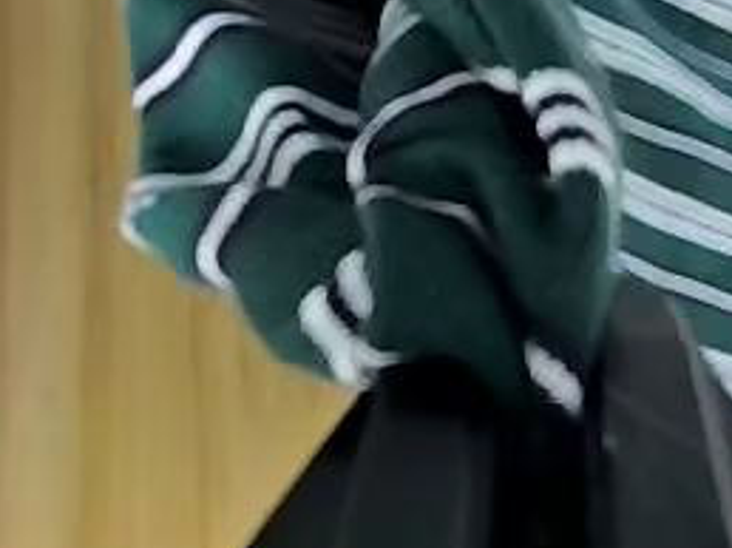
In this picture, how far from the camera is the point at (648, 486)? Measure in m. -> around 0.06 meters
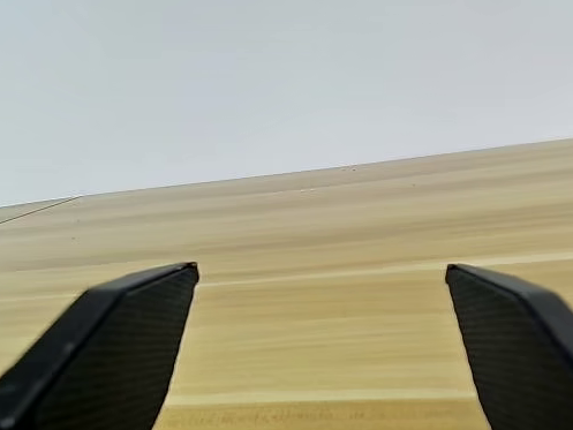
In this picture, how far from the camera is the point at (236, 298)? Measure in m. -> around 0.26 meters
